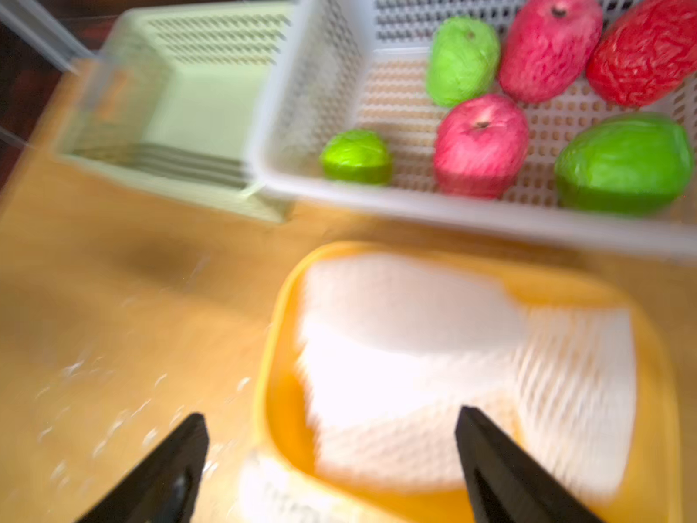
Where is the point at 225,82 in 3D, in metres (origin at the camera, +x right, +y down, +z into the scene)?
(-0.179, -0.240, 0.404)

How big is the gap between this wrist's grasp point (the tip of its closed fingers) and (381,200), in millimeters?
137

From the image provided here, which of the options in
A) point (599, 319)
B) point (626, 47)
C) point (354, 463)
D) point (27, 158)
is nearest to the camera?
point (599, 319)

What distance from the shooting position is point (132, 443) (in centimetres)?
29.9

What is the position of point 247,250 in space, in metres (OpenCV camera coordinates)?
(-0.118, -0.012, 0.331)

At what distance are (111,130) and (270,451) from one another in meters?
0.419

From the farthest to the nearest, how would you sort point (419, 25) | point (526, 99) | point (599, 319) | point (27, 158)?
1. point (27, 158)
2. point (419, 25)
3. point (526, 99)
4. point (599, 319)

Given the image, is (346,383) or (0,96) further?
(0,96)

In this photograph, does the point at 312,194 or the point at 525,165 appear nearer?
the point at 312,194

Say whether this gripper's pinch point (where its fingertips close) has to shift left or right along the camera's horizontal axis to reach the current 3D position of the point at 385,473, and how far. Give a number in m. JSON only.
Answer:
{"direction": "right", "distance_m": 0.030}

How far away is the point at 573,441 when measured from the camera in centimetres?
19.0

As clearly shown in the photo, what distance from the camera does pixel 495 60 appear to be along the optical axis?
0.872 ft

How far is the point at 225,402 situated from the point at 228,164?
263mm

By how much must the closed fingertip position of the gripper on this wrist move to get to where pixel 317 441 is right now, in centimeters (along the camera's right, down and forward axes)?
(-1.7, 7.4, 12.1)

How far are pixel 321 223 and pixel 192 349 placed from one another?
0.194 metres

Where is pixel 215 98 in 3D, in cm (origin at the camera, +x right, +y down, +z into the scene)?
(-19.1, -21.6, 40.0)

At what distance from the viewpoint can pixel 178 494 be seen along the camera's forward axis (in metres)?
0.080

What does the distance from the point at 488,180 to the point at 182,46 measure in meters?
0.438

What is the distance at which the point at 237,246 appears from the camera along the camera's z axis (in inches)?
13.19

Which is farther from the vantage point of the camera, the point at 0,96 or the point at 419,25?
the point at 0,96

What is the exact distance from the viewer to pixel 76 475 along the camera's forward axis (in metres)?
0.303

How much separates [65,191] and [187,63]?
0.270 metres

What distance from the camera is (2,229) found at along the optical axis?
43.7 centimetres

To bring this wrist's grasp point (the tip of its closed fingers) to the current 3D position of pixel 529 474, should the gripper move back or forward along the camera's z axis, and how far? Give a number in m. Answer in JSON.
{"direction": "back", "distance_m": 0.022}

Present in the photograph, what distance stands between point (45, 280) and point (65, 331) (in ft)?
0.309

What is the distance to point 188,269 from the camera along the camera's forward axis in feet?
1.119

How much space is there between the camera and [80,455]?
308 mm
